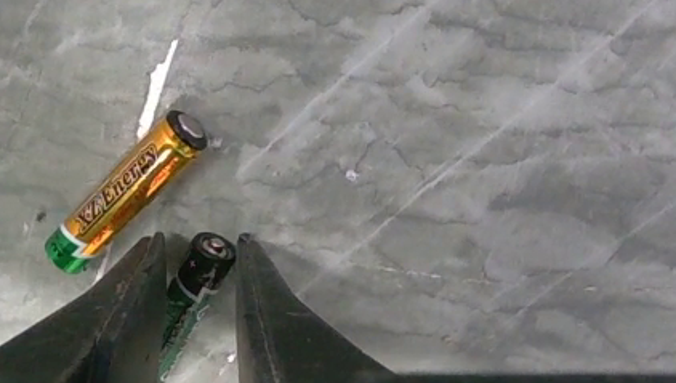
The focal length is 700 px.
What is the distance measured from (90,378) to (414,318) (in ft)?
0.309

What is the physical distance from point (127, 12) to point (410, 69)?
0.056m

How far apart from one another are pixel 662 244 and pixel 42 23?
13.3 cm

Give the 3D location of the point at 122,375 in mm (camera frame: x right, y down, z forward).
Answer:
(-30, 26, 93)

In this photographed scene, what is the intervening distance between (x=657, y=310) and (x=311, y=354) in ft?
0.332

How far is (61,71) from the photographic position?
5.28 inches

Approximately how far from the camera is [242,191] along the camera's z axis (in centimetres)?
14.6

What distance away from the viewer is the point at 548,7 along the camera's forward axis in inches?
5.22

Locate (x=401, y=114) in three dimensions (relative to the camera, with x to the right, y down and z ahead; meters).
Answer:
(0.012, -0.015, 0.140)

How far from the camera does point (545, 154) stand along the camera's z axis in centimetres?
14.4

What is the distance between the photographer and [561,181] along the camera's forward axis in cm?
14.7

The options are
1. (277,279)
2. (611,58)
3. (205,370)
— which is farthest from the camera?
(205,370)

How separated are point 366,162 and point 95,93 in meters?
0.057

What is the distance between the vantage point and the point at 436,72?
13.7 centimetres

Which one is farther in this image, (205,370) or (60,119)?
(205,370)

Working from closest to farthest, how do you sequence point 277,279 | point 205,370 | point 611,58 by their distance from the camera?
1. point 277,279
2. point 611,58
3. point 205,370

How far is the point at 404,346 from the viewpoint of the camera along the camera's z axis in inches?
6.38

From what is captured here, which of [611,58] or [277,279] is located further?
[611,58]

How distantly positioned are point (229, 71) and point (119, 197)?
0.035 metres

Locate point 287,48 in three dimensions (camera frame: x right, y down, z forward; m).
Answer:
(-0.010, -0.028, 0.134)

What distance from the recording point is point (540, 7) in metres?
0.132

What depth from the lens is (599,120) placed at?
0.142 meters
